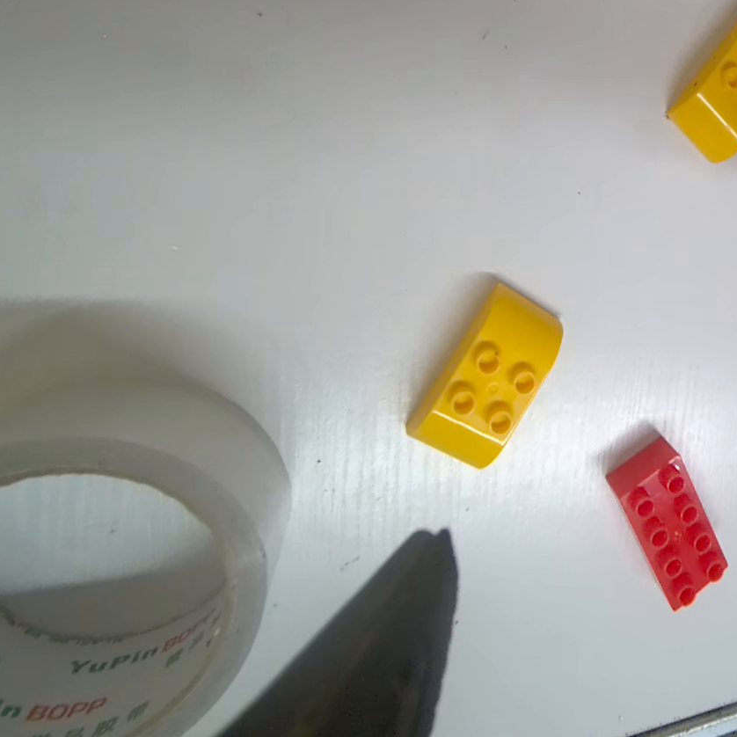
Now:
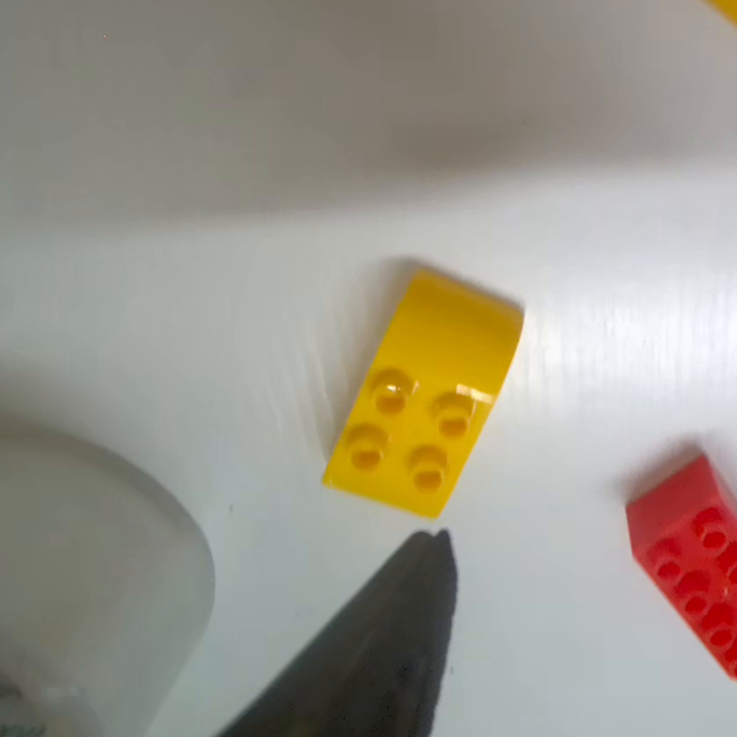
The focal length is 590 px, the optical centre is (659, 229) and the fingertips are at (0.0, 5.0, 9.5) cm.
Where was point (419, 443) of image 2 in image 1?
[495, 399]
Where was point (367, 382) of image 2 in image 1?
[471, 350]
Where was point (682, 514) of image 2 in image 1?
[652, 470]
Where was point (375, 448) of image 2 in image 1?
[470, 398]
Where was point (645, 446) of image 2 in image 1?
[625, 426]
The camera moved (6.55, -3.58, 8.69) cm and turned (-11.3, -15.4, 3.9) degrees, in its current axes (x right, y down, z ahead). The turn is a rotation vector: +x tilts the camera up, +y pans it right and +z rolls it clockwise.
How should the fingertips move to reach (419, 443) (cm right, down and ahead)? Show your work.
In image 1: (495, 399)
Lens distortion: small
Without the rotation = (495, 399) rotated by (11.3, 15.4, -3.9) degrees = (668, 279)
Parallax in x = 668 - 419 = 249 px
Pixels from centre = 668 - 659 = 9 px
Depth = (focal length * move right - pixels from centre * move ahead) / parallax = (590 * 6.55 - 9 * 8.69) / 249 = (3864.5 - 78.21) / 249 = 3786.29 / 249 = 15.2 cm
Right of the camera: about -6.2 cm
Down from the camera: about 5.2 cm
Offset = (right, down, depth) - fingertips = (-6.2, 5.2, 15.2) - (0.0, 5.0, 9.5) = (-6.2, 0.2, 5.7) cm
Between the fingers? no
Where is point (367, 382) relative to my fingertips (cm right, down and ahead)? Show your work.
In image 1: (471, 350)
Lens distortion: small
Without the rotation = (471, 350) rotated by (11.3, 15.4, -3.9) degrees = (642, 235)
Parallax in x = 642 - 367 = 275 px
Pixels from centre = 642 - 659 = -17 px
Depth = (focal length * move right - pixels from centre * move ahead) / parallax = (590 * 6.55 - (-17) * 8.69) / 275 = (3864.5 - (-147.73)) / 275 = 4012.23 / 275 = 14.6 cm
Right of the camera: about -7.2 cm
Down from the camera: about 3.5 cm
Offset = (right, down, depth) - fingertips = (-7.2, 3.5, 14.6) - (0.0, 5.0, 9.5) = (-7.2, -1.5, 5.1) cm
Between the fingers? no
